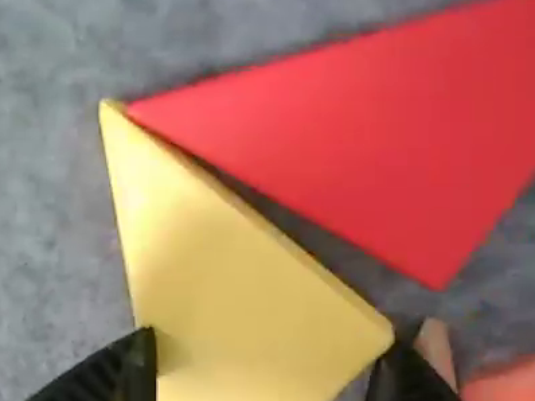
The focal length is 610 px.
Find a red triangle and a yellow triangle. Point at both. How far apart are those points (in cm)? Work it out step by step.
Red triangle: pixel (399, 136), depth: about 10.9 cm
Yellow triangle: pixel (248, 322), depth: about 11.5 cm
Offset across the image: about 4.3 cm
Depth offset = 11.5 - 10.9 = 0.6 cm
Straight-line distance = sqrt(offset across the image^2 + depth offset^2) = sqrt(4.3^2 + 0.6^2) = 4.3 cm
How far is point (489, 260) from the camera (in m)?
0.12
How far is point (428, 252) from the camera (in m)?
0.11
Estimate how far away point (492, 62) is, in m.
0.10
